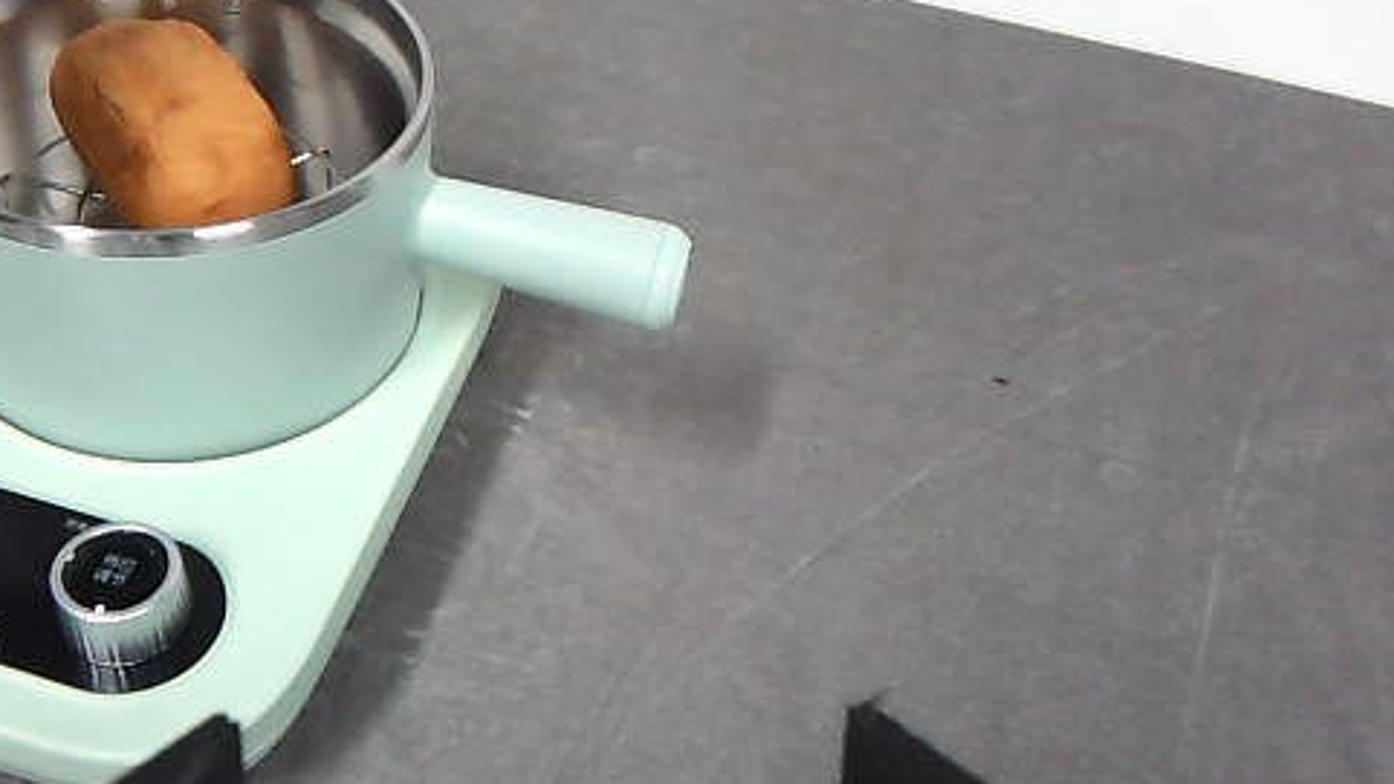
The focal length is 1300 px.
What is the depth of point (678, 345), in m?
0.53
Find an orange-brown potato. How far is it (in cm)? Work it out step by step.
Location: (180, 140)
Edge pixels: (97, 175), (244, 79)
Apparent size = √((244 − 97)² + (175 − 79)²) = 176 px
True size ≈ 5.2 cm
Depth = focal length × true size ÷ apparent size = 1300 × 5.2 ÷ 176 = 38.4 cm
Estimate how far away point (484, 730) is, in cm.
40.2
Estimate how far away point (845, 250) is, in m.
0.57
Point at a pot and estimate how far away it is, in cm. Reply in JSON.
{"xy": [224, 337], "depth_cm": 35.7}
